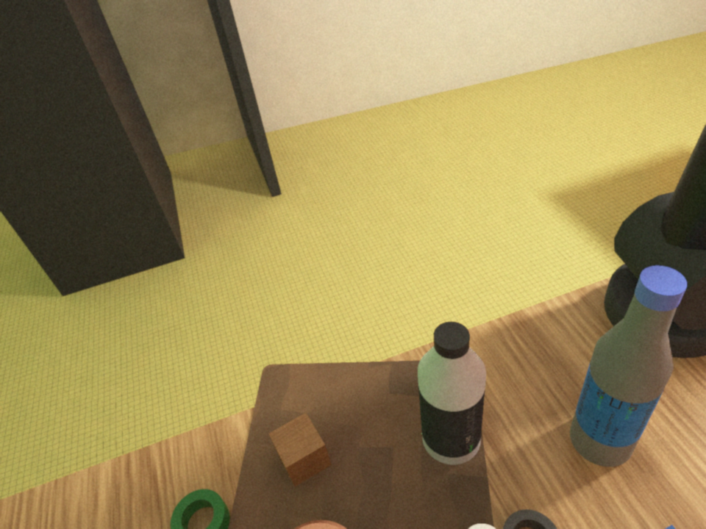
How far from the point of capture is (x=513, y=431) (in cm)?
55.9

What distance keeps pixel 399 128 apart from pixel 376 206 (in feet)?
1.95

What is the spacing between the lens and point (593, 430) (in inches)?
19.45

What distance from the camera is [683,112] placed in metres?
2.30

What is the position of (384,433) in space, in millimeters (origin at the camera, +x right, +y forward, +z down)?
(35, 575, 182)

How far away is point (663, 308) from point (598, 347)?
8.1 cm

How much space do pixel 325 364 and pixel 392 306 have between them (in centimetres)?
106.7

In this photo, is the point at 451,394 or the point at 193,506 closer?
the point at 451,394

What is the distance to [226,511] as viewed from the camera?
52.1 cm

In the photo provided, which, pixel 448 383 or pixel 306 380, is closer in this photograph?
pixel 448 383

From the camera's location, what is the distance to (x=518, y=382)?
60.1 centimetres

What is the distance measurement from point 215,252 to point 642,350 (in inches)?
69.49

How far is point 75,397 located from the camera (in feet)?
5.24

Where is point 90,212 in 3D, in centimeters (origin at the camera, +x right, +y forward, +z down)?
(-87.1, 176.4, -17.2)

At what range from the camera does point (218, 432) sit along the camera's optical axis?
603mm

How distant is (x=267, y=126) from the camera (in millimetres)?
2613

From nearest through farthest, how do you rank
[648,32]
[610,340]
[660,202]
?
[610,340] → [660,202] → [648,32]
